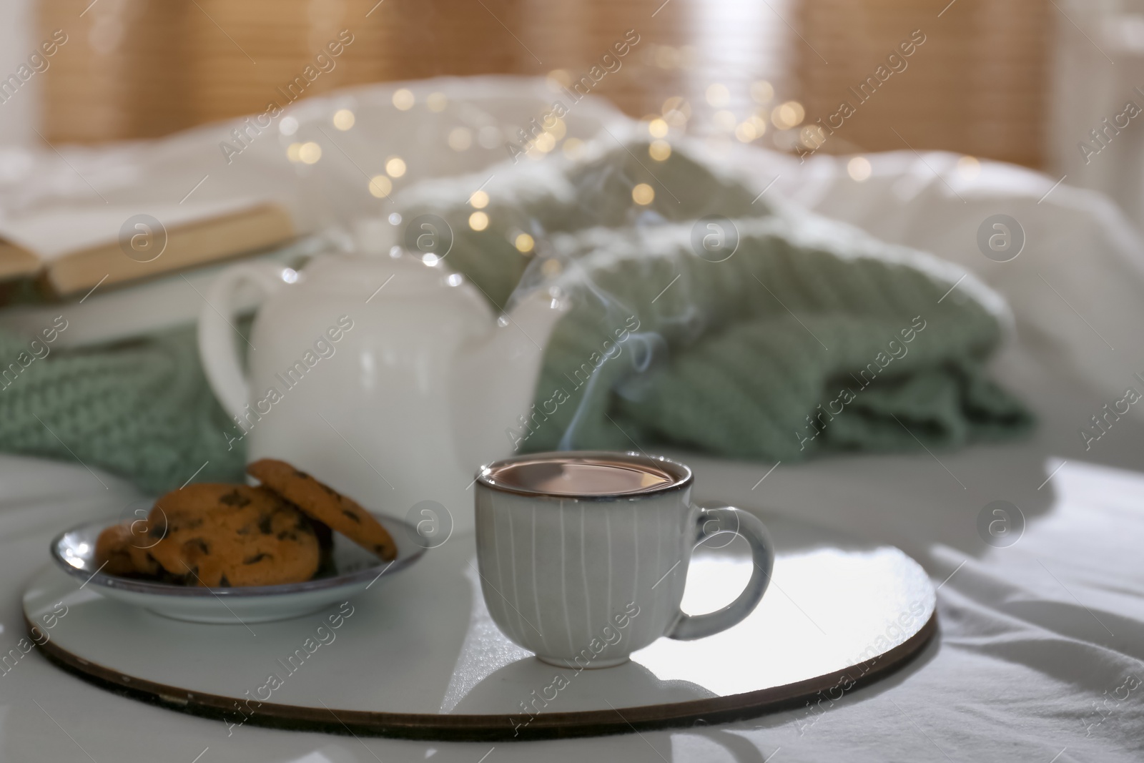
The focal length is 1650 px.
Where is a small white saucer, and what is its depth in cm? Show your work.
Location: (247, 597)
Endpoints: (68, 573), (422, 553)
Span in the image = sqrt((422 - 68)^2 + (573 - 553)^2) = 355 px
Actual span ≈ 14.7 cm
Depth = focal length * actual span / span in the image = 1650 * 14.7 / 355 = 68.3 cm
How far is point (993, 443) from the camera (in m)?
1.122
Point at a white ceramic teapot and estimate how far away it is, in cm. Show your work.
Location: (375, 377)
Endpoints: (199, 339), (529, 404)
Span in the image = sqrt((529 - 199)^2 + (404 - 339)^2) = 336 px
Actual span ≈ 17.2 cm
Depth = focal length * actual span / span in the image = 1650 * 17.2 / 336 = 84.5 cm
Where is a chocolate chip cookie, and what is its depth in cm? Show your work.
Location: (232, 535)
Endpoints: (148, 524), (319, 547)
Span in the image = sqrt((319 - 148)^2 + (547 - 524)^2) = 173 px
Actual span ≈ 7.3 cm
Depth = focal length * actual span / span in the image = 1650 * 7.3 / 173 = 69.6 cm
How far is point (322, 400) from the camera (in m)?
0.841
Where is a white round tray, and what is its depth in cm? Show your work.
Location: (497, 683)
Endpoints: (66, 669), (930, 628)
Span in the image = sqrt((930 - 66)^2 + (669 - 628)^2) = 865 px
Actual span ≈ 35.1 cm
Depth = focal length * actual span / span in the image = 1650 * 35.1 / 865 = 67.0 cm
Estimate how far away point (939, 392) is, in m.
1.117
